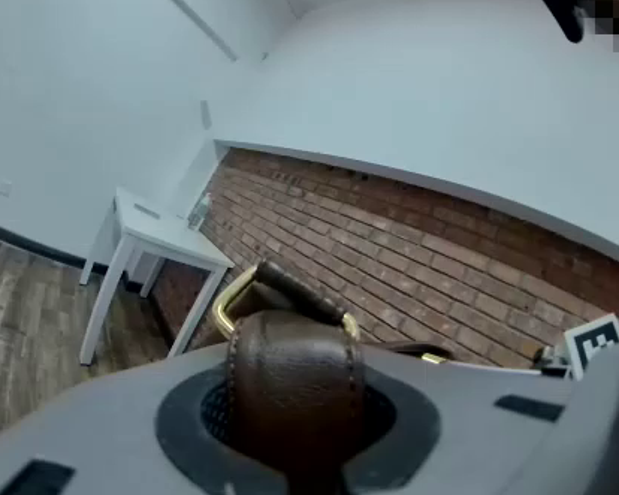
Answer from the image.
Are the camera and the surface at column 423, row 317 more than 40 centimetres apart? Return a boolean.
True
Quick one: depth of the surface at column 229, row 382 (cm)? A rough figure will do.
7 centimetres.
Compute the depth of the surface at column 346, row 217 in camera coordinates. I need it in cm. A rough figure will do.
95 centimetres.
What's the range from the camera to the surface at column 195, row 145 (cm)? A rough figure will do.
149 centimetres.
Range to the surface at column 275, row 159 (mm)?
1290 millimetres.
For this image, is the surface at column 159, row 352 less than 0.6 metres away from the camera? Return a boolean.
False
